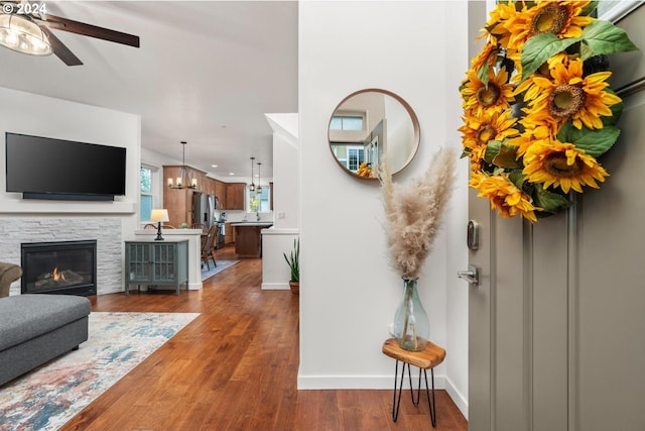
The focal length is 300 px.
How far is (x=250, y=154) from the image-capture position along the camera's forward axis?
7.14 m

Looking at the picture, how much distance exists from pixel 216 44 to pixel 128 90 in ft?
5.48

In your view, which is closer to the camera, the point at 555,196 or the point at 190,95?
the point at 555,196

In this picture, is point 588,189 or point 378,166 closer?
point 588,189

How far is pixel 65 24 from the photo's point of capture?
1935mm

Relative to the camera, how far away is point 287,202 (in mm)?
4852

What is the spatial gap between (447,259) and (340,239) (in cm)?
67

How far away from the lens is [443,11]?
183 centimetres

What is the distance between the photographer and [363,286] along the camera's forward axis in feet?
6.09

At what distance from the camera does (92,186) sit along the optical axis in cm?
411

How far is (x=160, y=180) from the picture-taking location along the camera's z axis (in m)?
7.26

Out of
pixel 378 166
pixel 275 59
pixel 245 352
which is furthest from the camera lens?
pixel 275 59

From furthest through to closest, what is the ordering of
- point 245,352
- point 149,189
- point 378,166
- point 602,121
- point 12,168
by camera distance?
point 149,189
point 12,168
point 245,352
point 378,166
point 602,121

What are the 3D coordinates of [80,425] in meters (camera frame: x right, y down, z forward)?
(-1.27, 1.10, 1.56)

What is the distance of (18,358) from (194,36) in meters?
2.70

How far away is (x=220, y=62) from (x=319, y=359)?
2849 mm

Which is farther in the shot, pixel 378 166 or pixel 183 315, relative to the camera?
pixel 183 315

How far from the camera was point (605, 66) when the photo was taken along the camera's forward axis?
1.85ft

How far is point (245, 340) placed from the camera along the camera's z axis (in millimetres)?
2664

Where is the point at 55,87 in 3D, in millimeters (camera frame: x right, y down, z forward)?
(-3183, -1528, 3559)

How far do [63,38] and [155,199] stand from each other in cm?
492

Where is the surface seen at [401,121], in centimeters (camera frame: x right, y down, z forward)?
(49, -58, 184)

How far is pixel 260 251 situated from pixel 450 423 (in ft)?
22.6
